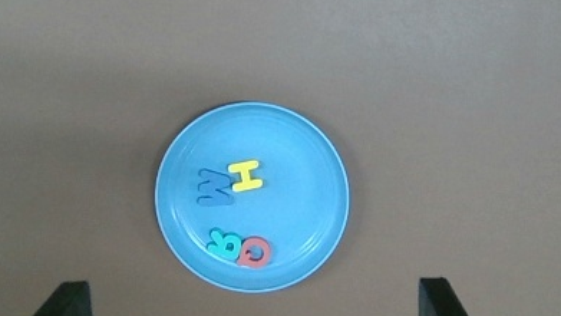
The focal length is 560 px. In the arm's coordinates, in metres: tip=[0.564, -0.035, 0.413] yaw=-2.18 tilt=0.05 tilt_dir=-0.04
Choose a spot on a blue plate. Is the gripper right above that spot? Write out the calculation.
Blue plate: at (253, 196)
Spot straight below the gripper: (289, 114)
Offset right in the image: about -0.039 m
Offset up in the image: about -0.088 m
Image right, in the arm's axes = (cos(yaw), sin(yaw)) = (cos(-2.18), sin(-2.18)) = (-0.572, -0.820)
Image up, in the arm's axes = (-sin(yaw), cos(yaw)) = (0.820, -0.572)
Move = offset right * image right + offset up * image up = -0.039 * (-0.572, -0.820) + (-0.088) * (0.820, -0.572) = (-0.050, 0.082) m
Target = tip + move = (0.564, -0.035) + (-0.050, 0.082) = (0.514, 0.047) m
Length of the move = sqrt((-0.050)^2 + 0.082^2) = 0.096 m
Lined up (within 0.02 m)? 0.096 >= 0.02, so no
